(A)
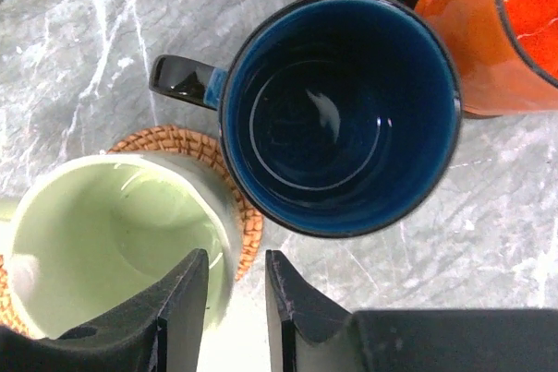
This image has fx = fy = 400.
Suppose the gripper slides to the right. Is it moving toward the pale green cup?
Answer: no
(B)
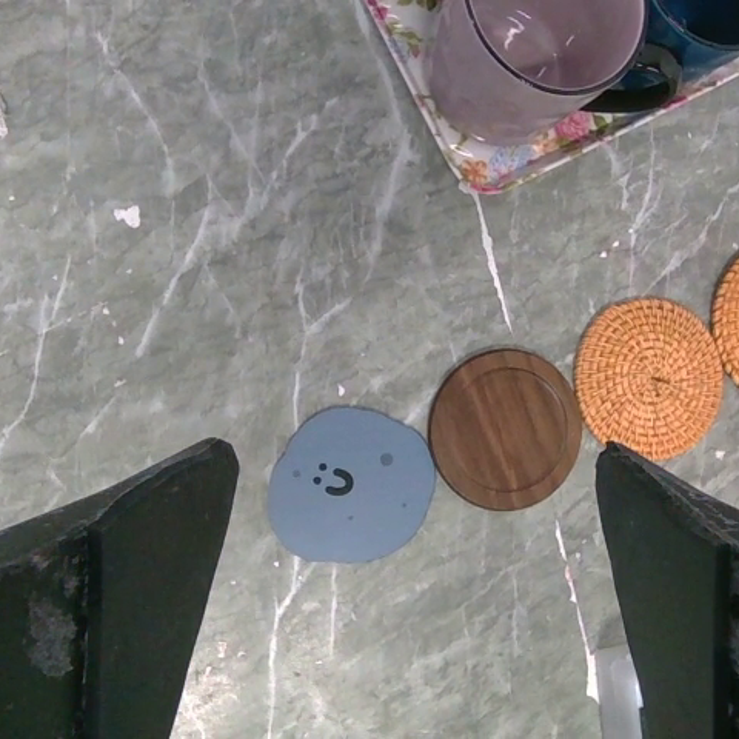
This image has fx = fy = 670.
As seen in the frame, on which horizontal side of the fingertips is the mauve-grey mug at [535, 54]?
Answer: right
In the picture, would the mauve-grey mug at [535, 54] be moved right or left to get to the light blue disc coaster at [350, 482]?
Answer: left
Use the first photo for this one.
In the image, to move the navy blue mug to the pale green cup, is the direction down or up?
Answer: down
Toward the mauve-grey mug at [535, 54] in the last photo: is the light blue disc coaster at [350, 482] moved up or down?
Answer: up
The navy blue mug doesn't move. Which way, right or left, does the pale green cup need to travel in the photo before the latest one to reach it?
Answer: right
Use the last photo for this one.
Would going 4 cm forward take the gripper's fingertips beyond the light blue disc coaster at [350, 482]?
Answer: no
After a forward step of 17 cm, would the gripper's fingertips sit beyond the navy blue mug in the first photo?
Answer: yes
